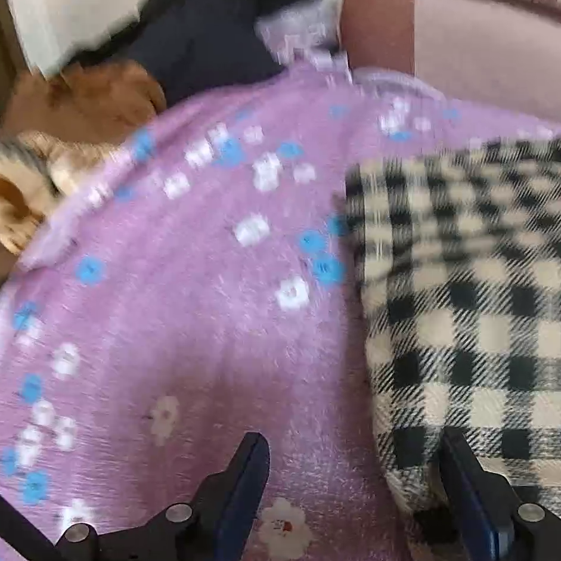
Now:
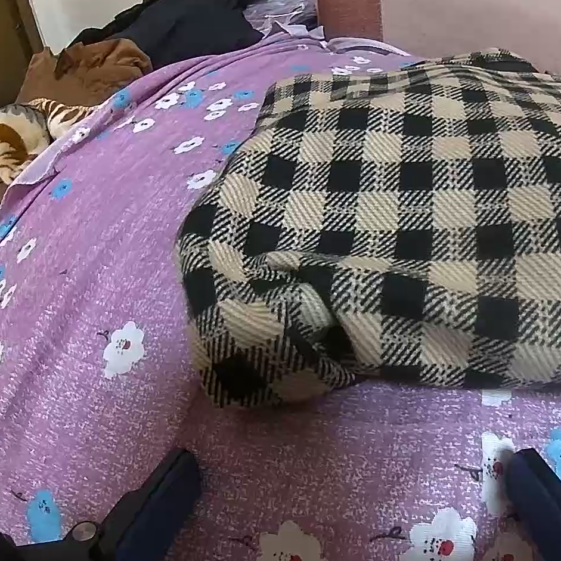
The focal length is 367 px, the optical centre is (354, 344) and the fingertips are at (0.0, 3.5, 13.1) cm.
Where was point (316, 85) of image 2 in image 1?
[411, 182]
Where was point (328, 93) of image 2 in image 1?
[428, 196]
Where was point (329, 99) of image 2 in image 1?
[435, 207]
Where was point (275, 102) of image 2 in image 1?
[366, 198]
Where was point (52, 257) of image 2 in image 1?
[115, 384]
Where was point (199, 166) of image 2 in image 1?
[280, 267]
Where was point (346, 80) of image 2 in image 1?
[440, 175]
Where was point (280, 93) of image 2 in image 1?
[370, 187]
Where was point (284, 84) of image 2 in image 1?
[372, 174]
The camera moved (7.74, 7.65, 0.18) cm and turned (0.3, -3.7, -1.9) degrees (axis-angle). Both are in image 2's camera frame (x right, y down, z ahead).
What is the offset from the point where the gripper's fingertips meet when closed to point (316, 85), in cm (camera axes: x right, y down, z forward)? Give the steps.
In image 1: (411, 182)
Lens distortion: too large to triangulate
Depth ≈ 20.4 cm
Right of the camera ≈ -2.6 cm
Down from the camera ≈ -17.7 cm
From the fingertips = (right, down, depth) - fingertips = (-2.6, -17.7, 20.4) - (0.0, 3.5, 13.1) = (-2.6, -21.2, 7.3) cm
Between the fingers? no
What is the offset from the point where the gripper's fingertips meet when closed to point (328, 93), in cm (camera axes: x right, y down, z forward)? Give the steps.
In image 1: (428, 196)
Lens distortion: too large to triangulate
Depth ≈ 19.9 cm
Right of the camera ≈ -1.7 cm
Down from the camera ≈ -16.4 cm
From the fingertips = (right, down, depth) - fingertips = (-1.7, -16.4, 19.9) - (0.0, 3.5, 13.1) = (-1.7, -19.9, 6.8) cm
Between the fingers? no
